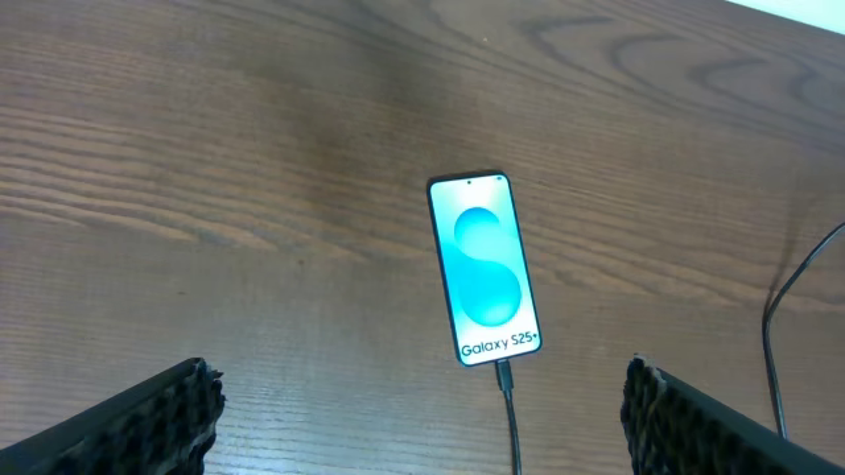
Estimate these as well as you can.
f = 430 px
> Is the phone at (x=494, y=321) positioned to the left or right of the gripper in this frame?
Right
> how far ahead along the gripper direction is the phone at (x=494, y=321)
22.0 centimetres
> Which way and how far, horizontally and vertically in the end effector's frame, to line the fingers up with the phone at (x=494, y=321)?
Right: 5.7 centimetres; down: 14.8 centimetres
